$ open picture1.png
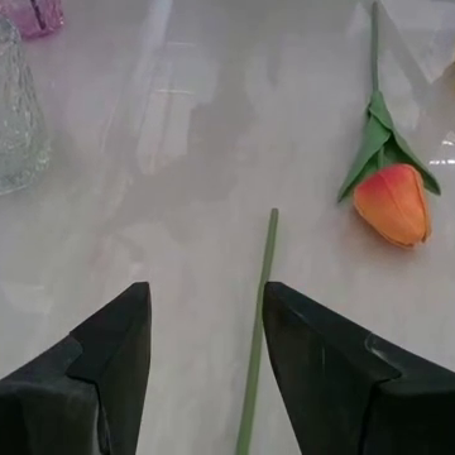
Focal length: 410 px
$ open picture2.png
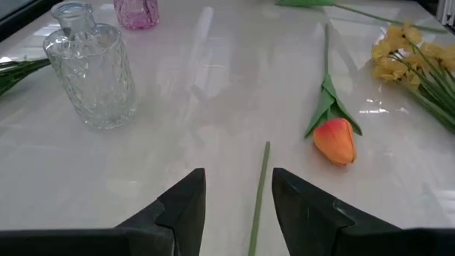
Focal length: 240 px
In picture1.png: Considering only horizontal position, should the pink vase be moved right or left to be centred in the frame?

right

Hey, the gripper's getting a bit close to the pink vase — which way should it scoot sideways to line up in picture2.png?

left

